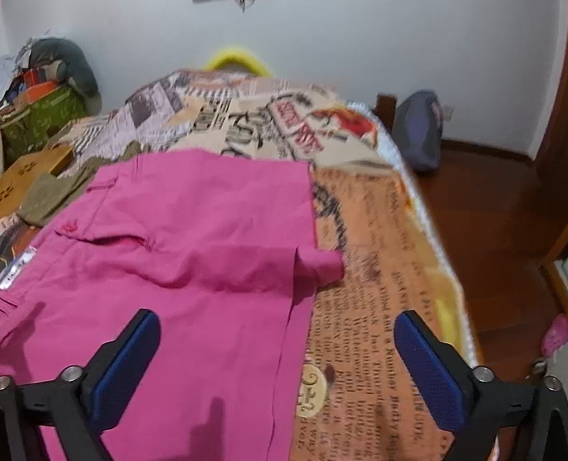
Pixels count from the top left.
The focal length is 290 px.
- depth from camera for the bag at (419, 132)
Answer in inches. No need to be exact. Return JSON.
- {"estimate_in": 51}
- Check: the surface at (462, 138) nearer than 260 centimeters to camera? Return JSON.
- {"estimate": true}
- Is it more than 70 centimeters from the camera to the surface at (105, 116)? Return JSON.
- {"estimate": true}
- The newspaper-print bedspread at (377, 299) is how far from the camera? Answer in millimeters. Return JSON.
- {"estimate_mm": 256}
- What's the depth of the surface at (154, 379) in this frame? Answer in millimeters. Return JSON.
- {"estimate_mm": 156}
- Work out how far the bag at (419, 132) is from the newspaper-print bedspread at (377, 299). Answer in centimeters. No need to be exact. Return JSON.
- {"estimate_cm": 133}
